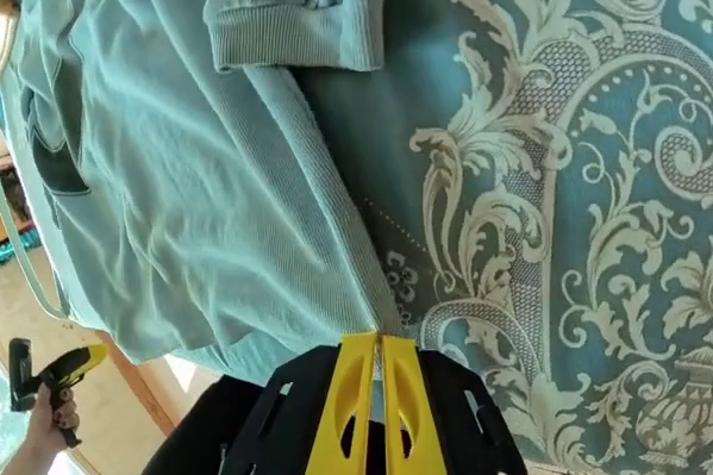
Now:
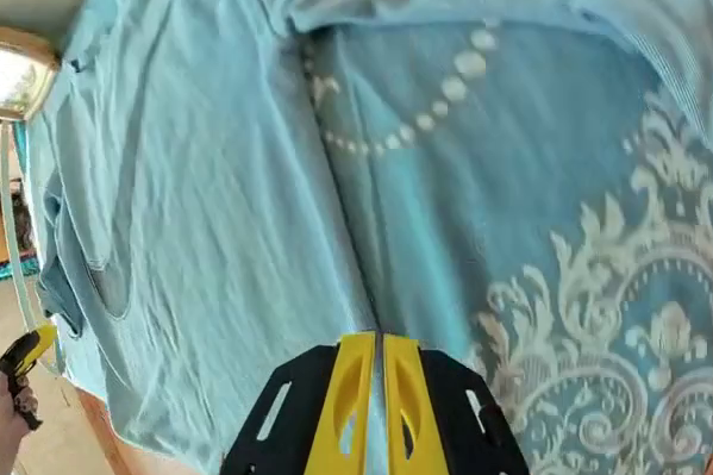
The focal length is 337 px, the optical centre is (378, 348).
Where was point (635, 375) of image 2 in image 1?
[712, 66]
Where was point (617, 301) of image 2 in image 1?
out of view
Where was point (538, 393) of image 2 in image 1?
[578, 99]
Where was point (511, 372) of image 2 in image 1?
[528, 68]
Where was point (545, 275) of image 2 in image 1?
out of view
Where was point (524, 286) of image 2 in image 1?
out of view
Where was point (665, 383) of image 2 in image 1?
out of view
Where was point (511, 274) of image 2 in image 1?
out of view
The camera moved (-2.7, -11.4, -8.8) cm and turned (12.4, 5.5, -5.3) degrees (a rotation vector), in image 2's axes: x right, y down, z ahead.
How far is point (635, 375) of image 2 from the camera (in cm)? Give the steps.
In image 1: (712, 66)
Lens distortion: too large to triangulate
Depth by eye ≈ 19.7 cm
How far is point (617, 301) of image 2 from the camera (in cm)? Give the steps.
In image 1: out of view, so can't triangulate
Depth by eye ≈ 18.7 cm
